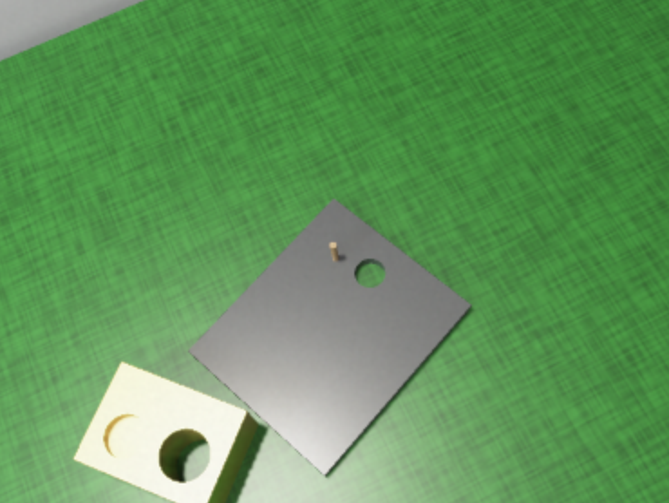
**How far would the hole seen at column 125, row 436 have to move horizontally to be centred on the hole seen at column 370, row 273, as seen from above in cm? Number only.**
23.7

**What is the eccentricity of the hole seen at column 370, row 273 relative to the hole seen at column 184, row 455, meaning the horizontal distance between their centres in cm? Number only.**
21.2

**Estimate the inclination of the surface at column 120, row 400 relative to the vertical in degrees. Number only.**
90

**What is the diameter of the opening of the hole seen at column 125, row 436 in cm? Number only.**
3.4

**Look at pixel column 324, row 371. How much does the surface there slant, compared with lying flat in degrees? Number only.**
0

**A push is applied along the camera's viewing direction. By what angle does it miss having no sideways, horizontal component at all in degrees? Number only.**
23

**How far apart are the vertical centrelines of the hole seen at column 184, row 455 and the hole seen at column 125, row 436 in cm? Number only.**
4.9

